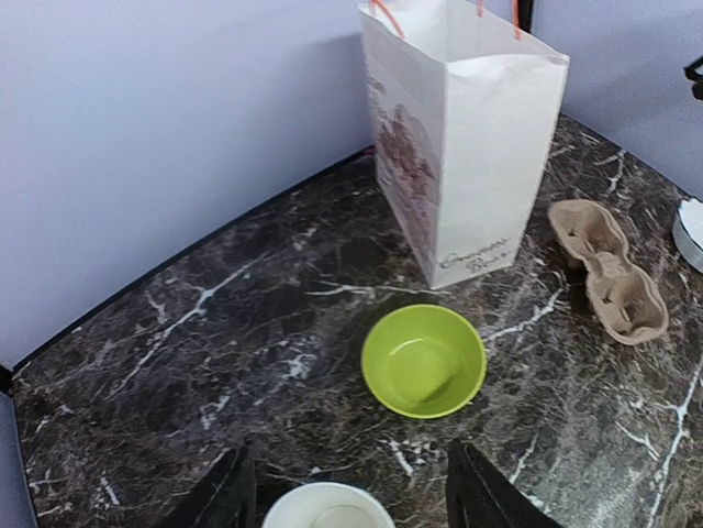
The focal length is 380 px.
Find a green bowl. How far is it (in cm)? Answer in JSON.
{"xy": [423, 354], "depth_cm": 37.0}
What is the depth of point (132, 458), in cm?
33.5
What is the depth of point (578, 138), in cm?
59.3
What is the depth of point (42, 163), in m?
0.33
